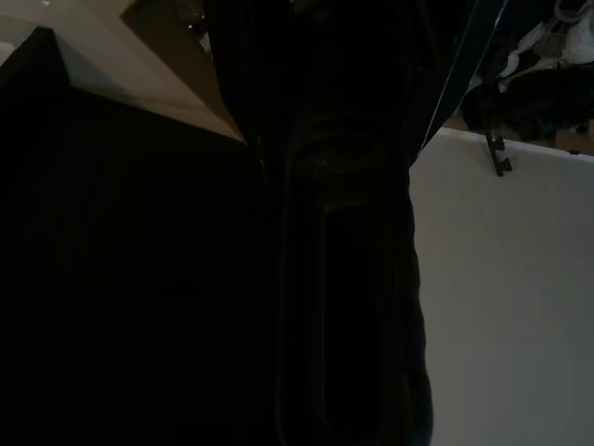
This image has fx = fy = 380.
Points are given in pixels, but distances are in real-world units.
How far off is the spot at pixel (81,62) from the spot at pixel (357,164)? 621 mm.
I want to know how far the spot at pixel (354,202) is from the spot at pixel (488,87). 596 mm.
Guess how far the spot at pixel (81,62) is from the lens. 545 mm.
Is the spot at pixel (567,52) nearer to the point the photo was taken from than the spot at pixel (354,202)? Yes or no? No.
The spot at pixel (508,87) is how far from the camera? 561 mm.
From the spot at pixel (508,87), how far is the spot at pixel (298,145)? 619 mm.
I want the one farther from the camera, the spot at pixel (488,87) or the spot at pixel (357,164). The spot at pixel (488,87).
